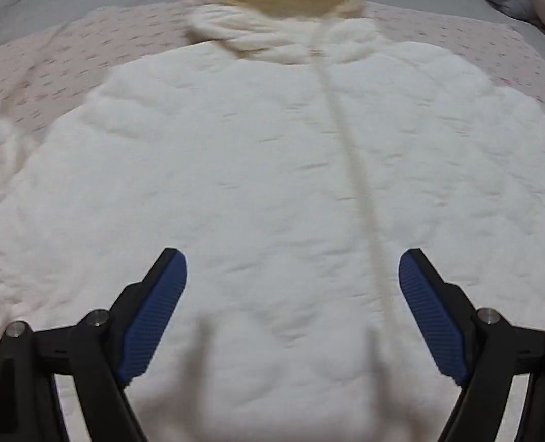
nearest to cam (the spot at pixel <309, 2>|the whole jacket at <278, 175>): the whole jacket at <278, 175>
nearest to cam (the spot at pixel <420, 123>|the spot at pixel <131, 314>): the spot at pixel <131, 314>
nearest to cam (the spot at pixel <265, 158>|the spot at pixel <223, 407>): the spot at pixel <223, 407>
nearest to cam (the spot at pixel <197, 403>|the spot at pixel <212, 257>): the spot at pixel <197, 403>
